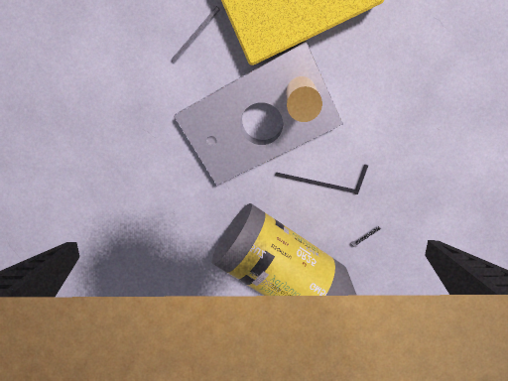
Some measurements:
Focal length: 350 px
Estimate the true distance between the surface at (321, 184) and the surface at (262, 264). 9.5 centimetres
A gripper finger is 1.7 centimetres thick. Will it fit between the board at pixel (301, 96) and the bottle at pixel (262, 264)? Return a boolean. true
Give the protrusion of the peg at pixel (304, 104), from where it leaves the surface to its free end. 5.7 centimetres
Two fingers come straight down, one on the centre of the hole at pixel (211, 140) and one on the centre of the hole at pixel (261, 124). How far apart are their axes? 4.6 centimetres
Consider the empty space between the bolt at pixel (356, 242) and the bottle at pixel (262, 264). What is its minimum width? 2.1 centimetres
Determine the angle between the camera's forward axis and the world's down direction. 25°
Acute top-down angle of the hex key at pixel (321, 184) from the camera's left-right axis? 11°
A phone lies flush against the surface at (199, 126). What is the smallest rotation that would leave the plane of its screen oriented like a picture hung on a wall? 90°
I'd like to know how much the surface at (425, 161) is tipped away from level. 0°
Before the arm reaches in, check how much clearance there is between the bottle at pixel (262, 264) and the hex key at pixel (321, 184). 3.4 centimetres
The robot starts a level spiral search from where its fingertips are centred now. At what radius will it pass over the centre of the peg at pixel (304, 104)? 2.8 centimetres
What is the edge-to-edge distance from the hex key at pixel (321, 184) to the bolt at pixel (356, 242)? 4.1 centimetres
